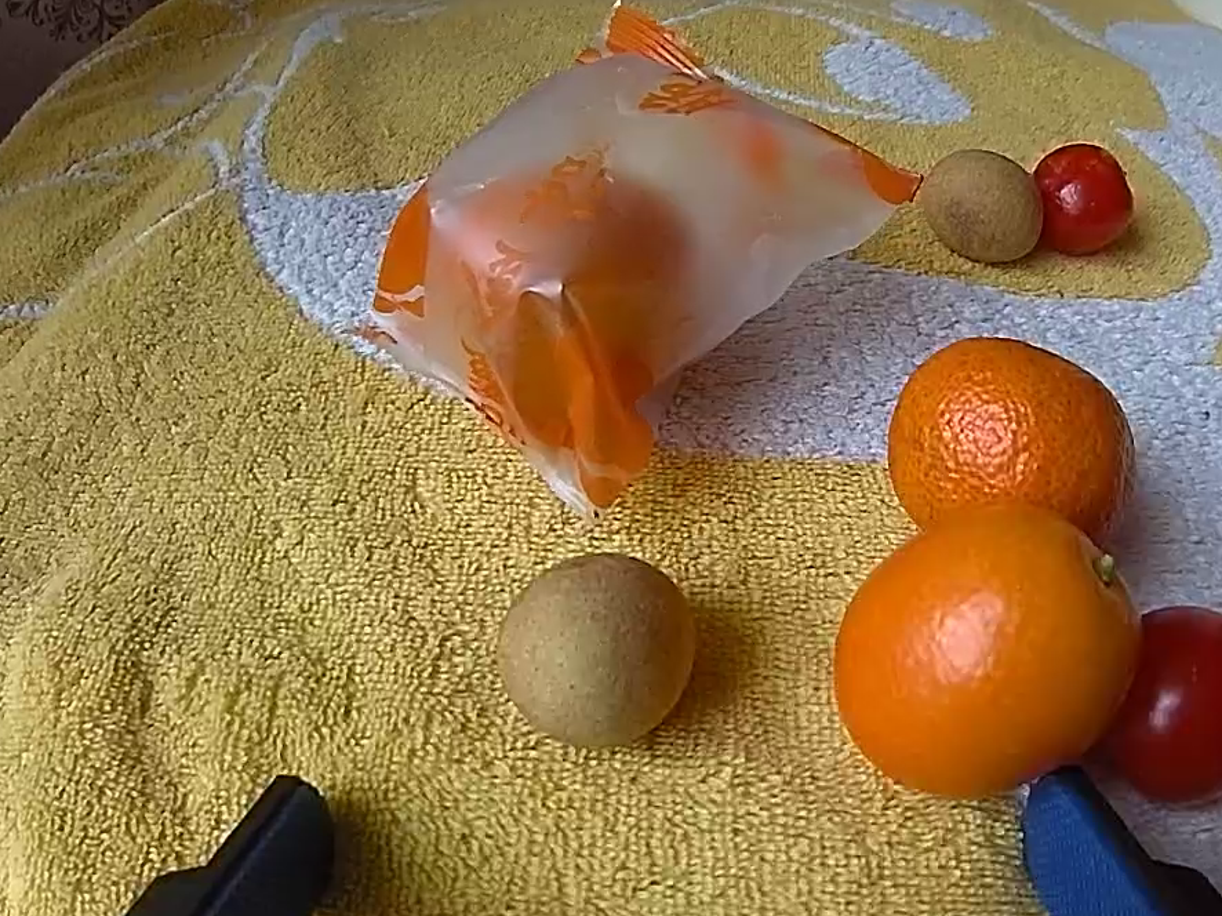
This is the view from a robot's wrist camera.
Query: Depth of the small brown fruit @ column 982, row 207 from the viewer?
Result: approximately 17.5 cm
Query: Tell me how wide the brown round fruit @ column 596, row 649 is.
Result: approximately 2.6 cm
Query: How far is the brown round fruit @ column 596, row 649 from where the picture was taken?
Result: approximately 10.7 cm
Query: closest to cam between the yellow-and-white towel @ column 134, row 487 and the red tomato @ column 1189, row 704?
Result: the red tomato
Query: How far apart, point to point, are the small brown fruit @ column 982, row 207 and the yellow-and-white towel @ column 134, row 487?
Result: approximately 19.6 cm
